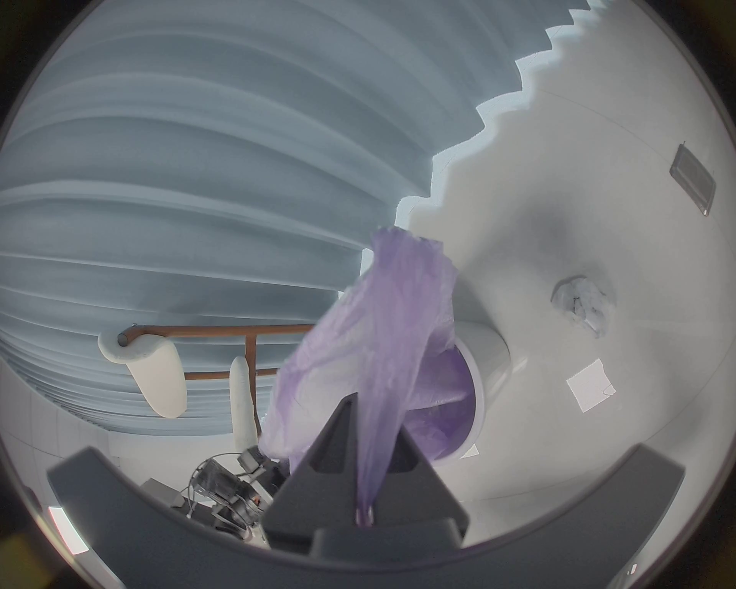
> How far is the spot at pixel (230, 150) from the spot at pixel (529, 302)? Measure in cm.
Looks like 67.5 cm.
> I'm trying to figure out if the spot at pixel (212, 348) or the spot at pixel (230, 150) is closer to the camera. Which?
The spot at pixel (230, 150) is nearer the lens.
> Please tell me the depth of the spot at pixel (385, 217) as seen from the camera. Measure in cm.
Maybe 57.2 cm.
